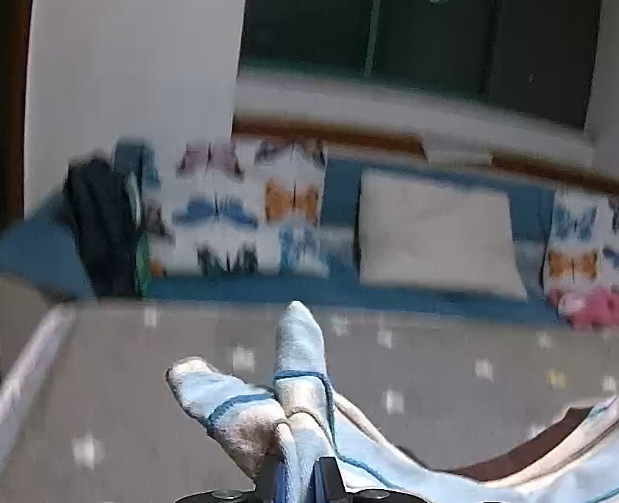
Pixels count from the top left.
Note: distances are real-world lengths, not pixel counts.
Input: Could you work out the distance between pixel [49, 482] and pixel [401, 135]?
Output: 2.127 metres
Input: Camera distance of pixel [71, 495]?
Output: 0.287 metres
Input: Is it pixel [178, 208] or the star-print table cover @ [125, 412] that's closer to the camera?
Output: The star-print table cover @ [125, 412]
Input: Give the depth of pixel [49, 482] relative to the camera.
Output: 0.295 metres
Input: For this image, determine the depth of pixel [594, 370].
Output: 0.565 metres
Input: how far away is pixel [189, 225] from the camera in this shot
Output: 1.652 metres
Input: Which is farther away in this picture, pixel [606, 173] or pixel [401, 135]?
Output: Pixel [606, 173]
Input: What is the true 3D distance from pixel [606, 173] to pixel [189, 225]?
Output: 2.313 metres
